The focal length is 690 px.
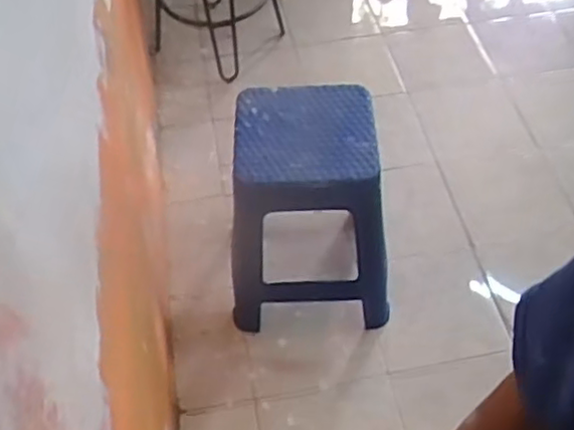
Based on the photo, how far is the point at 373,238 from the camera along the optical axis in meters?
1.41

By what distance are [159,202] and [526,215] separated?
0.94 metres

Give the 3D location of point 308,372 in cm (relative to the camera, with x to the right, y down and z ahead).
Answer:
(4.6, 34.4, 150.7)

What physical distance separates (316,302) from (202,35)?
975 mm

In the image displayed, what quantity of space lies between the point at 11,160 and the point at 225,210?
60.3 centimetres

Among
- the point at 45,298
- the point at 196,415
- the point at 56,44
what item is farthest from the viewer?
the point at 196,415

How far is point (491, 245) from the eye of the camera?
177.3cm

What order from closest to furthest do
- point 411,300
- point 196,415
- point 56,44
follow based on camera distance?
1. point 56,44
2. point 196,415
3. point 411,300

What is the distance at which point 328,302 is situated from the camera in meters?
1.50

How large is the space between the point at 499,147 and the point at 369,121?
62.4 cm

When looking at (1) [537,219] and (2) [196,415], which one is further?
(1) [537,219]

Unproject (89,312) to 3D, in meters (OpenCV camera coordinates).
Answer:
(-0.216, 0.108, 0.764)

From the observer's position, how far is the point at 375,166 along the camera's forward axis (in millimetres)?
1262

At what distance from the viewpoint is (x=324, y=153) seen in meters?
1.30

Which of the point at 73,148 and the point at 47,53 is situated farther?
the point at 73,148

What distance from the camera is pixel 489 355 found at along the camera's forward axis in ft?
5.04

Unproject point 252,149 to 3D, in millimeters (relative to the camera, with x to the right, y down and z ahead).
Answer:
(-65, -125, 1309)

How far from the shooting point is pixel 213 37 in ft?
6.78

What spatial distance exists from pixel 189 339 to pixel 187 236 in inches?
12.01

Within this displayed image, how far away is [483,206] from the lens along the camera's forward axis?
176.7cm

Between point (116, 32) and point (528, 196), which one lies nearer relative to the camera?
point (116, 32)

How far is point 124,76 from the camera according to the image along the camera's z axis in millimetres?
1443

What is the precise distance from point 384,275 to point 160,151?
0.71 m
